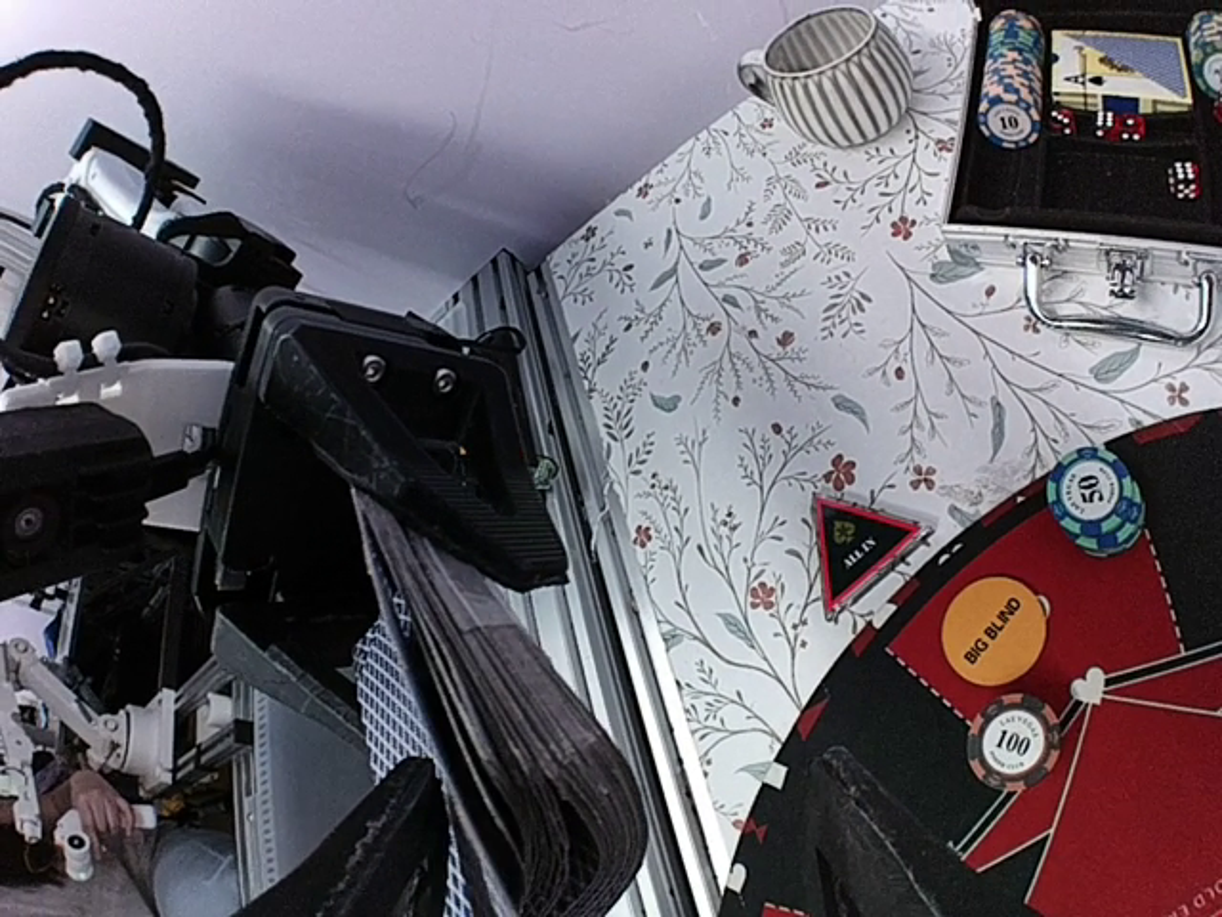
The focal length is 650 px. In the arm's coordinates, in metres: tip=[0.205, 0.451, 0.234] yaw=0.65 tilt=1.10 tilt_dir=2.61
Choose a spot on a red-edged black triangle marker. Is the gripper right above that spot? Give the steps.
Red-edged black triangle marker: at (863, 543)
Spot straight below the gripper: (622, 788)
Gap right in the image ≈ -0.008 m, ignoring height (the point only appears right of the landing spot because of the viewpoint)
Gap up in the image ≈ 0.110 m
Image right, in the arm's axes = (cos(yaw), sin(yaw)) = (cos(0.65), sin(0.65)) = (0.796, 0.605)
Image up, in the arm's axes = (-sin(yaw), cos(yaw)) = (-0.605, 0.796)
Move = gap right * image right + gap up * image up = -0.008 * (0.796, 0.605) + 0.110 * (-0.605, 0.796) = (-0.073, 0.083) m
Target = tip + move = (0.205, 0.451) + (-0.073, 0.083) = (0.132, 0.534) m
Length of the move = sqrt((-0.073)^2 + 0.083^2) = 0.111 m
Lined up (within 0.02 m)? 0.111 >= 0.02, so no
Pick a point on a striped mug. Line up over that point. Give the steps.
Striped mug: at (833, 71)
Spot straight below the gripper: (622, 788)
Gap right in the image ≈ 0.073 m
Gap up in the image ≈ 0.374 m
Image right, in the arm's axes = (cos(yaw), sin(yaw)) = (cos(0.65), sin(0.65)) = (0.796, 0.605)
Image up, in the arm's axes = (-sin(yaw), cos(yaw)) = (-0.605, 0.796)
Move = gap right * image right + gap up * image up = 0.073 * (0.796, 0.605) + 0.374 * (-0.605, 0.796) = (-0.168, 0.342) m
Target = tip + move = (0.205, 0.451) + (-0.168, 0.342) = (0.037, 0.793) m
Length of the move = sqrt((-0.168)^2 + 0.342^2) = 0.381 m
Lined up already (within 0.02 m)? 0.381 >= 0.02, so no
